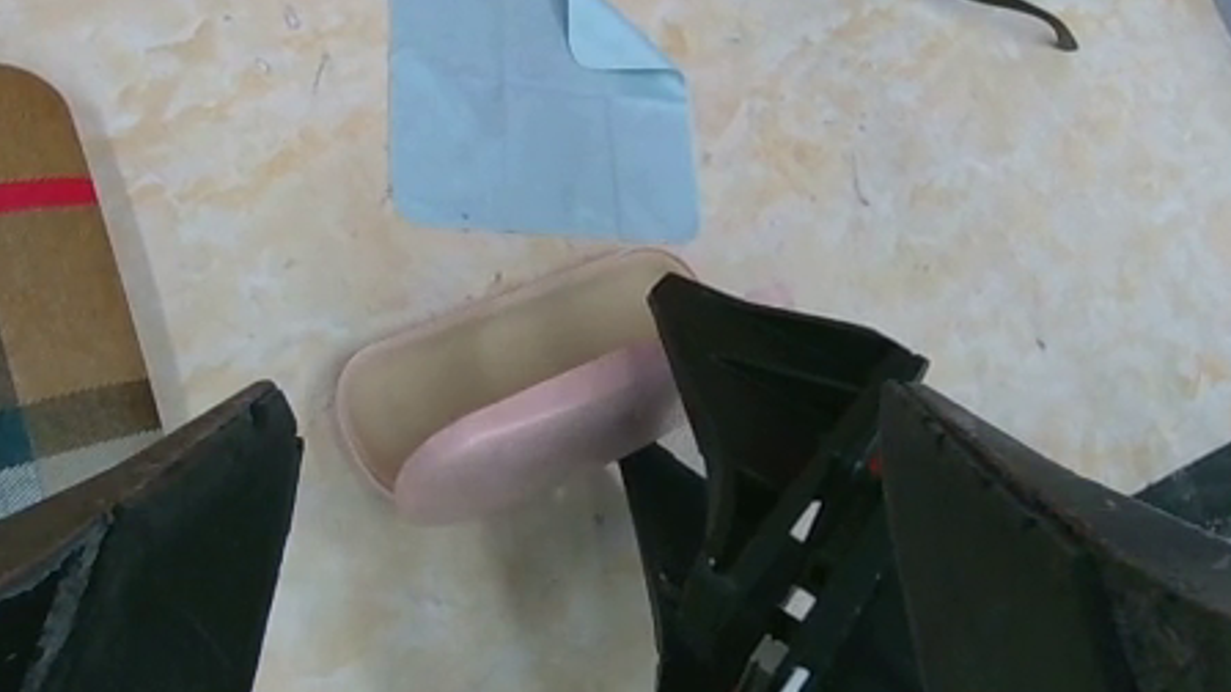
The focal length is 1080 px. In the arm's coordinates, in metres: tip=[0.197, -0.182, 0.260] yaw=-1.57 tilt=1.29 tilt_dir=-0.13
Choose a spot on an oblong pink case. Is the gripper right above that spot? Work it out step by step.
Oblong pink case: at (553, 339)
Where the gripper would land: (303, 591)
Error right in the image ≈ 0.088 m
Error up in the image ≈ 0.101 m
Image right, in the arm's axes = (cos(yaw), sin(yaw)) = (cos(-1.57), sin(-1.57)) = (0.001, -1.000)
Image up, in the arm's axes = (-sin(yaw), cos(yaw)) = (1.000, 0.001)
Move = error right × image right + error up × image up = 0.088 × (0.001, -1.000) + 0.101 × (1.000, 0.001) = (0.101, -0.088) m
Goal = tip + move = (0.197, -0.182) + (0.101, -0.088) = (0.298, -0.270) m
Distance to move = √(0.101² + (-0.088)²) = 0.134 m
Lined up (within 0.02 m)? 0.134 ≥ 0.02, so no
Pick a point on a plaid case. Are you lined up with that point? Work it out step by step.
Plaid case: at (28, 361)
Where the gripper would land: (303, 591)
Error right in the image ≈ -0.092 m
Error up in the image ≈ 0.057 m
Image right, in the arm's axes = (cos(yaw), sin(yaw)) = (cos(-1.57), sin(-1.57)) = (0.001, -1.000)
Image up, in the arm's axes = (-sin(yaw), cos(yaw)) = (1.000, 0.001)
Move = error right × image right + error up × image up = -0.092 × (0.001, -1.000) + 0.057 × (1.000, 0.001) = (0.057, 0.092) m
Goal = tip + move = (0.197, -0.182) + (0.057, 0.092) = (0.254, -0.090) m
Distance to move = √(0.057² + 0.092²) = 0.108 m
Lined up (within 0.02 m)? 0.108 ≥ 0.02, so no
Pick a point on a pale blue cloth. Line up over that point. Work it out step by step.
Pale blue cloth: at (542, 119)
Where the gripper would land: (303, 591)
Error right in the image ≈ 0.080 m
Error up in the image ≈ 0.197 m
Image right, in the arm's axes = (cos(yaw), sin(yaw)) = (cos(-1.57), sin(-1.57)) = (0.001, -1.000)
Image up, in the arm's axes = (-sin(yaw), cos(yaw)) = (1.000, 0.001)
Move = error right × image right + error up × image up = 0.080 × (0.001, -1.000) + 0.197 × (1.000, 0.001) = (0.197, -0.080) m
Goal = tip + move = (0.197, -0.182) + (0.197, -0.080) = (0.394, -0.262) m
Distance to move = √(0.197² + (-0.080)²) = 0.213 m
Lined up before the move (within 0.02 m)? 0.213 ≥ 0.02, so no
